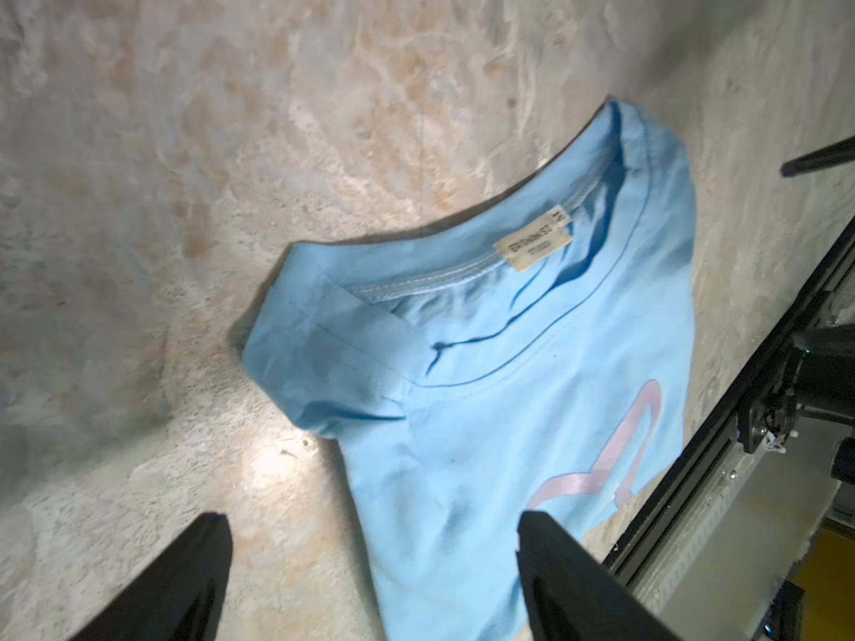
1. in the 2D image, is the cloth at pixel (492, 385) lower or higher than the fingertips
In the 2D image, the cloth at pixel (492, 385) appears higher than the fingertips.
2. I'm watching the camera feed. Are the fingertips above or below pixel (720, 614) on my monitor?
The fingertips appear above pixel (720, 614) in the picture.
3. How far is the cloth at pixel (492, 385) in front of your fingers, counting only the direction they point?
I'd say 7cm.
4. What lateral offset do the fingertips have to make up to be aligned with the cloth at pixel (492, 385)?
It's 5cm right.
